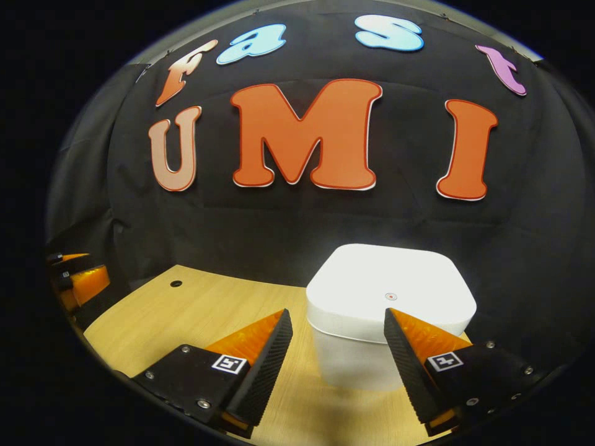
Q1. If I'm looking through this camera, how far away is point <469, 301>?
Options: 23.7 cm | 14.2 cm
A1. 14.2 cm

Q2. If I'm looking through this camera, how far away is point <237, 163>?
Options: 9.9 cm | 4.5 cm | 21.6 cm | 47.3 cm
A2. 47.3 cm

Q3. If I'm looking through this camera, how far away is point <170, 260>?
Options: 39.3 cm | 19.7 cm | 78.4 cm | 156.2 cm
A3. 78.4 cm

Q4. If I'm looking through this camera, how far away is point <212, 108>?
Options: 42.3 cm | 85.8 cm
A4. 42.3 cm

Q5. If I'm looking through this camera, how far away is point <457, 280>?
Options: 19.0 cm | 39.4 cm | 27.4 cm | 13.2 cm
A5. 19.0 cm

Q6. If I'm looking through this camera, how far away is point <357, 334>?
Options: 16.3 cm | 8.2 cm | 4.2 cm
A6. 16.3 cm

Q7. Not the pixel distance, the real one: how far is point <357, 334> from point <170, 260>?
Options: 191.8 cm | 20.4 cm | 43.1 cm | 90.9 cm
A7. 90.9 cm

